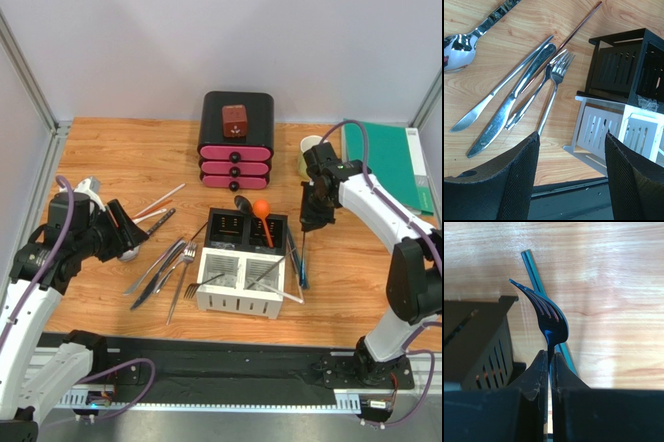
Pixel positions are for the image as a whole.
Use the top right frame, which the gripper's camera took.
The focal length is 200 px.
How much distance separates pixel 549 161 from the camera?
0.381 meters

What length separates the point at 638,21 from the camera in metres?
0.425

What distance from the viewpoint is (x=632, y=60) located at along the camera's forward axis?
283 mm

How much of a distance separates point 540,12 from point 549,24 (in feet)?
0.077

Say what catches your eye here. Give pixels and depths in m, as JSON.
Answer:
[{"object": "big silver spoon", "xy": [452, 50], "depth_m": 0.251}]

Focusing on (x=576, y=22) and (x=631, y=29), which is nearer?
(x=576, y=22)

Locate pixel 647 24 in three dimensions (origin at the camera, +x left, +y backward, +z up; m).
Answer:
(-0.217, -0.440, 0.199)

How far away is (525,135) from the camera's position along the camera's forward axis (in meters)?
0.350

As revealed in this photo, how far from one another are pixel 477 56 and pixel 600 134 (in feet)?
0.726

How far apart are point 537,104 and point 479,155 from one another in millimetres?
123

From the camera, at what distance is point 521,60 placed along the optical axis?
1.064 ft

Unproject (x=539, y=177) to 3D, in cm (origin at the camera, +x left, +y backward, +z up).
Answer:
(2.6, -37.7, -12.7)

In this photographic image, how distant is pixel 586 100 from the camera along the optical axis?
1.242 feet

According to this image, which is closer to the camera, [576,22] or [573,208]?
[576,22]

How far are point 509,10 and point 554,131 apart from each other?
0.212 meters

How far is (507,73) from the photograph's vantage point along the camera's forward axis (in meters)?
0.318

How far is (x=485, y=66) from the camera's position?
0.991 ft

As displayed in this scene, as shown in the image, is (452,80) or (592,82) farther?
(592,82)
